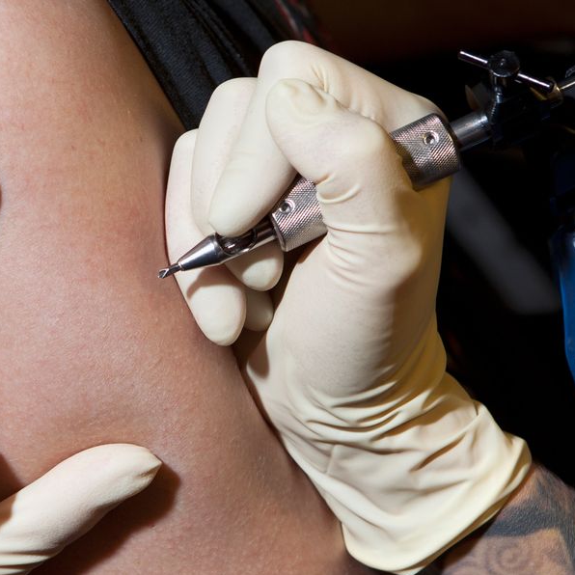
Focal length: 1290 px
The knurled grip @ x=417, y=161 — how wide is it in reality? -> ~0.017 meters
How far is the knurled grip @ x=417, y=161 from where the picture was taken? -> ~0.370 meters
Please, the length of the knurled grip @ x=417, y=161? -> ~0.058 meters
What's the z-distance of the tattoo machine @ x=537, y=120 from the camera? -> ~0.385 meters
